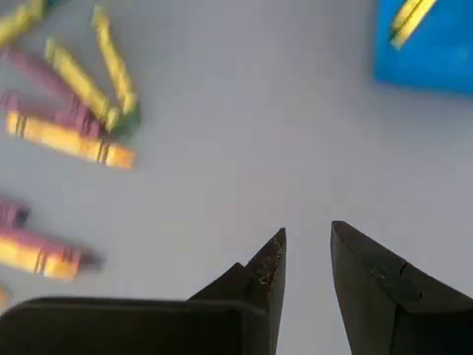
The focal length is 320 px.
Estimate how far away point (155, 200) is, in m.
0.212
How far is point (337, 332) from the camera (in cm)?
19.9
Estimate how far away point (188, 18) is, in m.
0.231
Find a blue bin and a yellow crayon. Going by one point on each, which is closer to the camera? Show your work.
Blue bin: at (439, 62), depth ≈ 18.2 cm
Yellow crayon: at (34, 129), depth ≈ 21.5 cm
Depths: 18.2 < 21.5
Closer to the camera: blue bin
